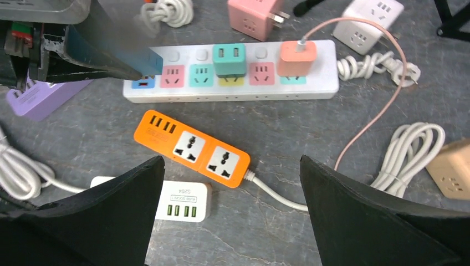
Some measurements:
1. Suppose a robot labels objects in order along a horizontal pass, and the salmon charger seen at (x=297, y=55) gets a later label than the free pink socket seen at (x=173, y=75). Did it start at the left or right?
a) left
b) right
a)
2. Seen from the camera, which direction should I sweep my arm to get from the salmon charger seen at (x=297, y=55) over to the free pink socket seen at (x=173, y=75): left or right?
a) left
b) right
a)
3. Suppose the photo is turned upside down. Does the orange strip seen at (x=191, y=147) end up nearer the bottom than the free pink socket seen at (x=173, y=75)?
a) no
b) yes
a)
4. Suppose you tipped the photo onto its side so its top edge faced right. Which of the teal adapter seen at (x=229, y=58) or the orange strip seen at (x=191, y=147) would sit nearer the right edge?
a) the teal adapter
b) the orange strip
a)
